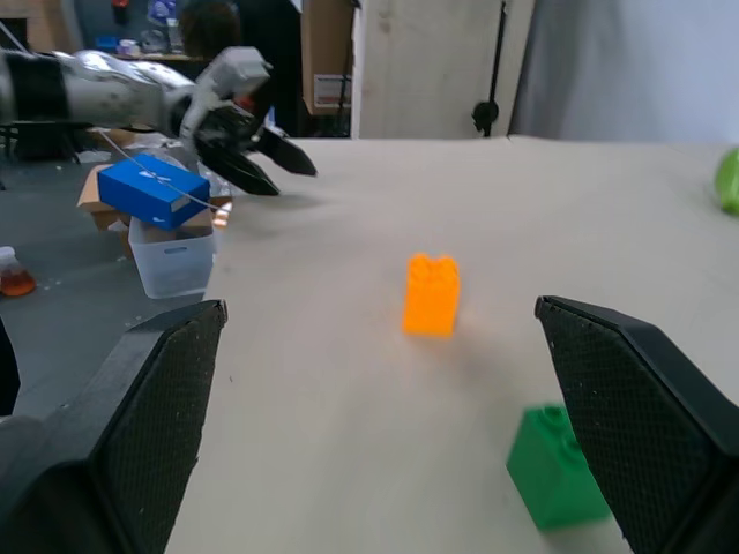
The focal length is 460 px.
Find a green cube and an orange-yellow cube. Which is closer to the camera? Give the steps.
Green cube: at (552, 478), depth ≈ 16.9 cm
Orange-yellow cube: at (432, 297), depth ≈ 26.8 cm
Depths: 16.9 < 26.8
Answer: green cube
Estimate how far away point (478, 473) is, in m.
0.201
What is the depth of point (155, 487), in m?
0.066
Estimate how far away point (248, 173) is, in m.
0.435
